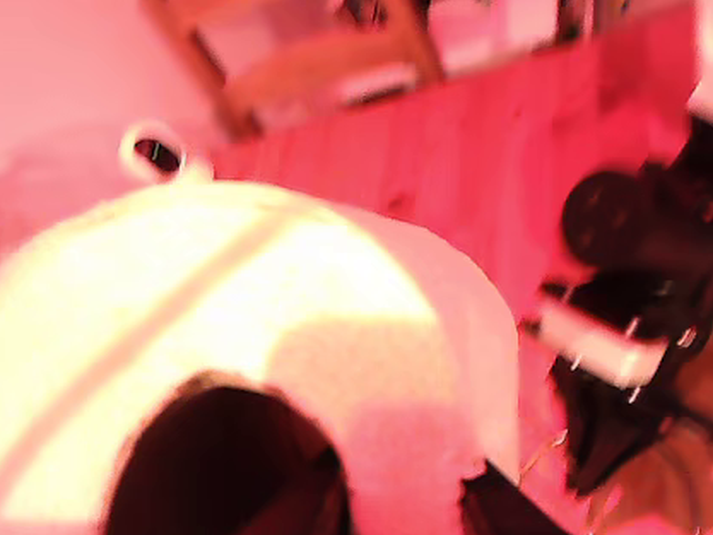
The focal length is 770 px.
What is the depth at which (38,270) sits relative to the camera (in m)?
0.11

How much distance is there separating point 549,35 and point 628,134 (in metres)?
0.67

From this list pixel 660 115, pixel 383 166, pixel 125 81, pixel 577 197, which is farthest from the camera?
pixel 125 81

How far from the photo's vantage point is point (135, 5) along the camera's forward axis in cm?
107.6

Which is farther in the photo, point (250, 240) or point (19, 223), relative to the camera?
point (19, 223)

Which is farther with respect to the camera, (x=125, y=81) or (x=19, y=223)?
(x=125, y=81)

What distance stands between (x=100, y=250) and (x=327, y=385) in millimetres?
39

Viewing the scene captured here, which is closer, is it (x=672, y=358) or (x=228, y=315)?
(x=228, y=315)

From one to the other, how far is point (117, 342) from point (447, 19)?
4.785ft

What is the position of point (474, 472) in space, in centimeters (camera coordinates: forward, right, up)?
(11.1, 1.7, -3.0)

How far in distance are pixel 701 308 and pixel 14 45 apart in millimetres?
783

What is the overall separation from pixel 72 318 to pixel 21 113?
864 mm

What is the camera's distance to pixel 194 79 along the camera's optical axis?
3.446 feet

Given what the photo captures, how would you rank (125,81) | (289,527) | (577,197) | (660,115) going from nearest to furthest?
(289,527), (577,197), (660,115), (125,81)

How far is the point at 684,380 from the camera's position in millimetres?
562

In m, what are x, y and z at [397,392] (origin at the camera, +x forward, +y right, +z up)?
(0.102, 0.005, -0.017)

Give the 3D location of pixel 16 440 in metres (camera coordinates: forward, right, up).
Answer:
(0.110, -0.048, -0.024)

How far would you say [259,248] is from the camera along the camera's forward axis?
0.11 m

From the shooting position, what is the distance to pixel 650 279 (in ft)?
1.41

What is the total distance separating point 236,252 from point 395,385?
0.096 ft

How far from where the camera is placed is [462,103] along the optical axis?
84.2 cm

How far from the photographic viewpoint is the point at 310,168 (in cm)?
92.0

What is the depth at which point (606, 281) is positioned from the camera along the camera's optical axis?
44.3cm
